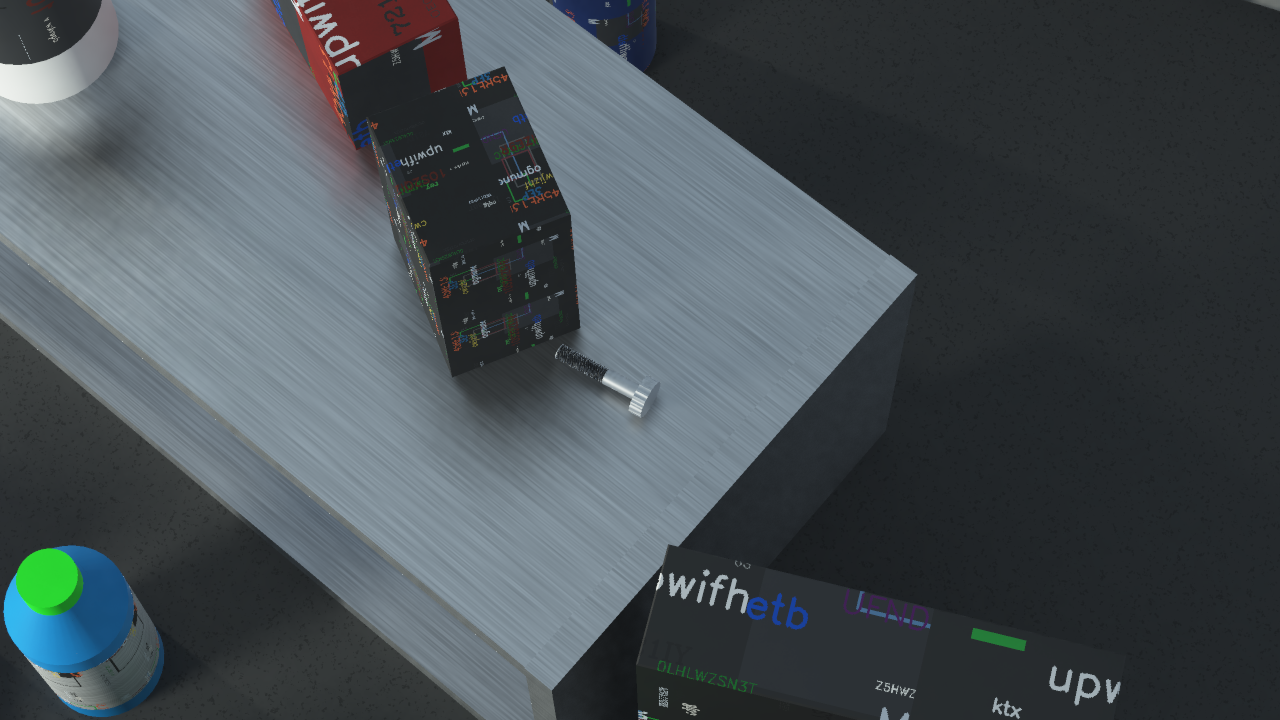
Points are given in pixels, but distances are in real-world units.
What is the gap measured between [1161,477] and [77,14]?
62.6cm

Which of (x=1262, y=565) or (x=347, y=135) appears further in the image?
(x=1262, y=565)

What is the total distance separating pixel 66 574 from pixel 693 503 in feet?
1.018

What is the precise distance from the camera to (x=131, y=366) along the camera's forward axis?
1.475 m

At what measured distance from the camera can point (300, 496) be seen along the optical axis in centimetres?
144.5

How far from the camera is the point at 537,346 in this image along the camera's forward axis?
4.155ft

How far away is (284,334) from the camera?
127.0cm

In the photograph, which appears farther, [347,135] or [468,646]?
[468,646]

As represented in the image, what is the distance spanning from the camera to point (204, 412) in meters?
1.464

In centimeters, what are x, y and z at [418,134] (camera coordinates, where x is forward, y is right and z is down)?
(116.7, -9.7, -9.8)

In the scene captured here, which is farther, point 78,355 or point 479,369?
point 78,355

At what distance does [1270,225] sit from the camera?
1.516 meters

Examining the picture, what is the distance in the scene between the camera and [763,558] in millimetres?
1418

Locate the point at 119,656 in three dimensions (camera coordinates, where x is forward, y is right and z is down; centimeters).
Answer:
(134.9, -26.2, 14.9)

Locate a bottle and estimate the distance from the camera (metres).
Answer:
[84, 630], 1.315 metres

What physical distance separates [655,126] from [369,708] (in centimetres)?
35.1

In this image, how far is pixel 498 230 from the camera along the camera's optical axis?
3.769ft

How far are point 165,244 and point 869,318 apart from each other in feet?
1.115
